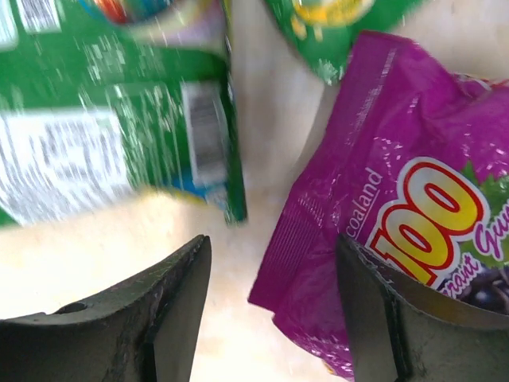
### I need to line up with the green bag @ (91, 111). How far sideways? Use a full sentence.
The off-center distance of the green bag @ (91, 111) from the gripper centerline is 6.2 centimetres left.

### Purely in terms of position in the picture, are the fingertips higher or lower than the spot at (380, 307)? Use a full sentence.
The fingertips are higher in the picture.

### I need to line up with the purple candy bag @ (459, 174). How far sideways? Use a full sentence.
The off-center distance of the purple candy bag @ (459, 174) from the gripper centerline is 6.7 centimetres right.

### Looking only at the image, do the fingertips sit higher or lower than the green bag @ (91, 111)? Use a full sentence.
In the image, the fingertips appear lower than the green bag @ (91, 111).

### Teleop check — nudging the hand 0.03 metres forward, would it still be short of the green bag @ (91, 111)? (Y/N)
N

